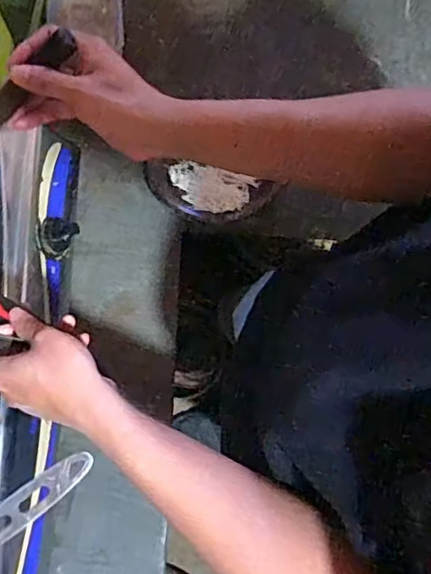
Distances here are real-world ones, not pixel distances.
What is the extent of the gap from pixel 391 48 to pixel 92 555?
818mm

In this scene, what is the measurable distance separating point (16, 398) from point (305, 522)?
0.24 m

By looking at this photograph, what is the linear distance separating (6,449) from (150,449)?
10.68 inches

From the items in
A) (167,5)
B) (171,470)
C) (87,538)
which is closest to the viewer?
(171,470)

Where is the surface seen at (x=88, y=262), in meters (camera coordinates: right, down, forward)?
(-0.173, -0.035, 0.782)

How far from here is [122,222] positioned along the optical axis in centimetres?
79.8

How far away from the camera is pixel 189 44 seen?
34.64 inches

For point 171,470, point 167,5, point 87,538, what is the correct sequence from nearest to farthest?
point 171,470, point 87,538, point 167,5

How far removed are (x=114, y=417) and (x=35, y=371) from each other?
7.3 centimetres

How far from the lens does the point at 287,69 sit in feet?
2.91

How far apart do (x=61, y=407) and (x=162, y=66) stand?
60.4 cm

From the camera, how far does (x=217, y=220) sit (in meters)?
0.80

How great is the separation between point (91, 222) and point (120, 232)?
1.69 inches

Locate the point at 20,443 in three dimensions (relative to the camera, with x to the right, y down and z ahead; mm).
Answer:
(-214, 167, 642)

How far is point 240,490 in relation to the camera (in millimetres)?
425

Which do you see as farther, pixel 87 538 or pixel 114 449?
pixel 87 538

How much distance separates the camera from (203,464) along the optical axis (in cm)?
43.6

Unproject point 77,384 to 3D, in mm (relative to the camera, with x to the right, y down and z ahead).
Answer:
(-108, 74, 457)

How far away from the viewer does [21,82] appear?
42.1cm

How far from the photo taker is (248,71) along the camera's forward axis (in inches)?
34.98

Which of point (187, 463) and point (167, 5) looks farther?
point (167, 5)

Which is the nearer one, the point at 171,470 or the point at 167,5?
the point at 171,470

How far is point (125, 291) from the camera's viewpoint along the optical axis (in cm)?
77.6
